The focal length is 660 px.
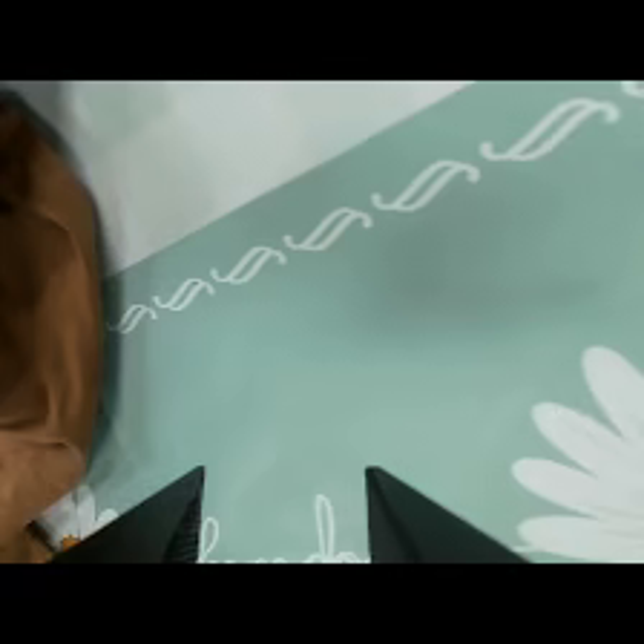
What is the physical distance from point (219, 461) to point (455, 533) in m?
0.154

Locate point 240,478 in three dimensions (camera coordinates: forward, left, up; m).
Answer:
(0.282, 0.017, -0.052)

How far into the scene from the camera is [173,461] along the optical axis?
0.303 m

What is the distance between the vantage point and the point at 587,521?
7.82 inches

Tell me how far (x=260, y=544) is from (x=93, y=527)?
0.390 feet

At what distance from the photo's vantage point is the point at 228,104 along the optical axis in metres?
0.216

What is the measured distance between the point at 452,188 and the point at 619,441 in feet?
0.277

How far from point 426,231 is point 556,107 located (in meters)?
0.046

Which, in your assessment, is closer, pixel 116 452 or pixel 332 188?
pixel 332 188

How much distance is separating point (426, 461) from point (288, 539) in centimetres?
8.3

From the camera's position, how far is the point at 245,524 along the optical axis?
292mm

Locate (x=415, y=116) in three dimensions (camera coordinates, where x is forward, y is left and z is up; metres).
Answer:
(0.185, -0.038, 0.068)

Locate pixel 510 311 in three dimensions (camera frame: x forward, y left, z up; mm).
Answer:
(189, -66, 13)

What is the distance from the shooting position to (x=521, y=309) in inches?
7.37

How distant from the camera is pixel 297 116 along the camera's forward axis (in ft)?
0.670

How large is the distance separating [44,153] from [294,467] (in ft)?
0.525

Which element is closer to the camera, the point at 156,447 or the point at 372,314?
the point at 372,314

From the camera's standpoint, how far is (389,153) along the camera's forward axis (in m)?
0.192

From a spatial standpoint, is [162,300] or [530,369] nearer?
[530,369]

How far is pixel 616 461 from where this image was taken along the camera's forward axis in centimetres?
18.6

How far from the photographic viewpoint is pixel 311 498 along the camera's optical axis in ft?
0.862
